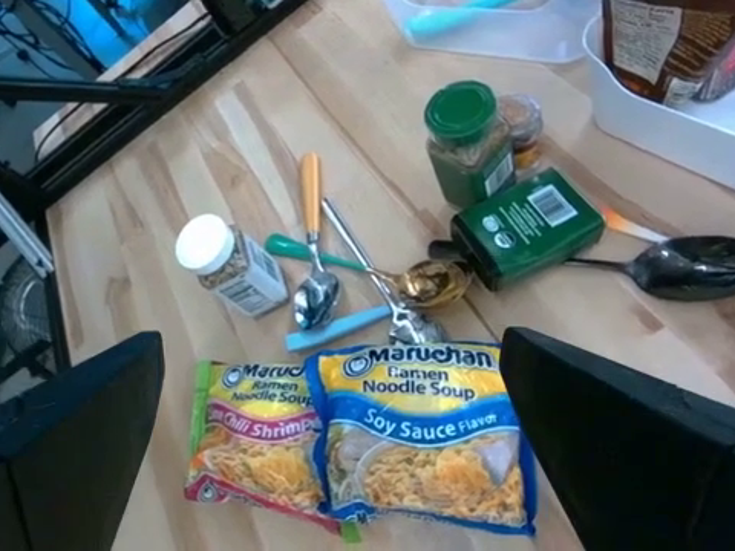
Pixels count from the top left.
After img = np.fliplr(img), which side of the green-lidded jar at x=469, y=144 is the white-lidded spice jar at x=216, y=251 on, right or left?
right

If the robot was trying to centre the white-lidded spice jar at x=216, y=251, did its aim overshoot to the left?
no

